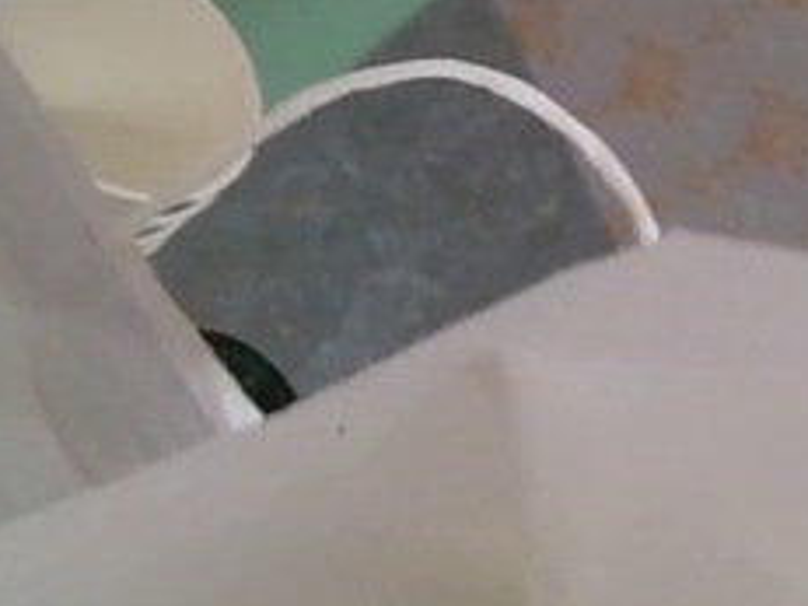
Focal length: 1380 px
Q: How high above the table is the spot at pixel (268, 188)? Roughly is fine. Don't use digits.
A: Zero inches.
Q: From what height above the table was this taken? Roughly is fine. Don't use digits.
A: Nineteen inches.
